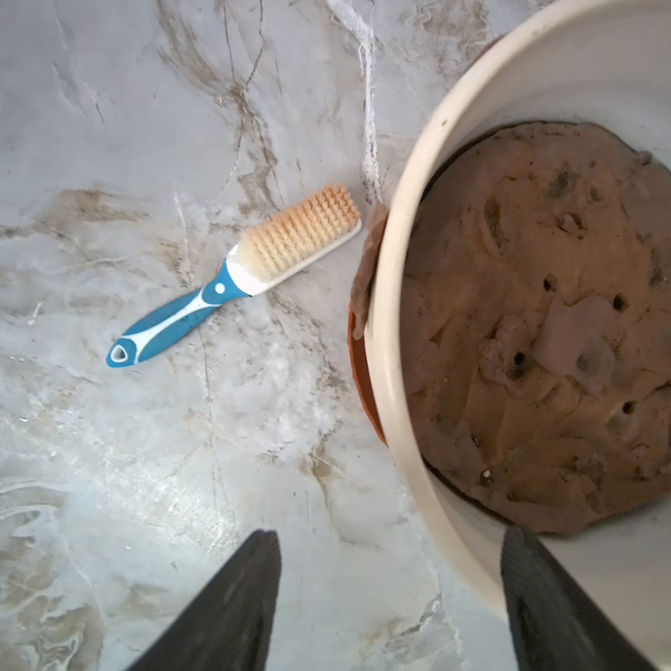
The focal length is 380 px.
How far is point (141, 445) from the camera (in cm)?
25.9
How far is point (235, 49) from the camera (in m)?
0.26
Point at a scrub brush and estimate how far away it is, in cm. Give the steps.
Position in the image: (297, 236)
Edges: (109, 351), (353, 201)
Size in the image = √((353 − 109)² + (351 − 201)²) = 286 px
Real size ≈ 18.5 cm
Depth = focal length × real size ÷ size in the image = 380 × 18.5 ÷ 286 = 24.6 cm
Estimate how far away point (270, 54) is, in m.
0.27
